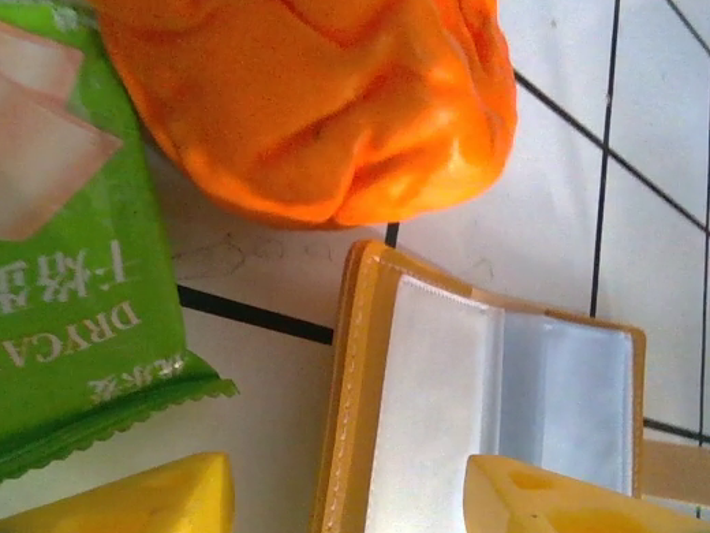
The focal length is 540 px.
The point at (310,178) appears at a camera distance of 7.9 cm.
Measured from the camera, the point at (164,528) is 6.5 cm away.
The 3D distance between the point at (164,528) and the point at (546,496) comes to 5.1 cm.
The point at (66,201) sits 7.9 cm from the camera.
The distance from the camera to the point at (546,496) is 7.4 cm.
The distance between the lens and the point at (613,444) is 17.1 cm.
